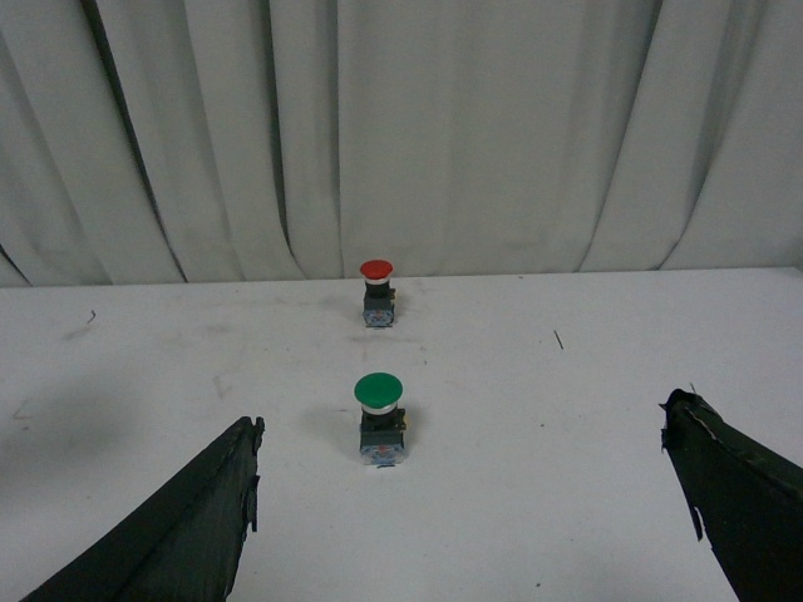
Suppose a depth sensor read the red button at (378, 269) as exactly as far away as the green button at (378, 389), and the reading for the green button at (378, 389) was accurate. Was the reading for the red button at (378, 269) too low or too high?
too low
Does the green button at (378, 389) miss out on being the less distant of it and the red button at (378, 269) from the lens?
no
